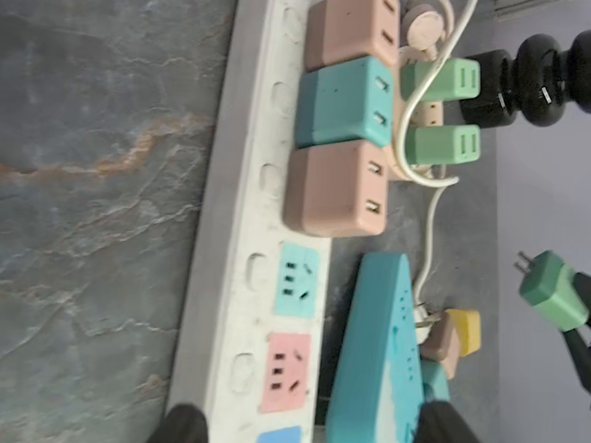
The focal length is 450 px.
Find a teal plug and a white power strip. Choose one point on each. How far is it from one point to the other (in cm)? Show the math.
Teal plug: at (548, 293), depth ≈ 35.3 cm
White power strip: at (256, 293), depth ≈ 20.8 cm
Difference across the image ≈ 21.8 cm
Depth difference = 35.3 - 20.8 = 14.5 cm
Straight-line distance = √(difference across the image² + depth difference²) = √(21.8² + 14.5²) = 26.2 cm
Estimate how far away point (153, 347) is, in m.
0.20
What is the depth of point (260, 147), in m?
0.22
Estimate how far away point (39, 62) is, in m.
0.17
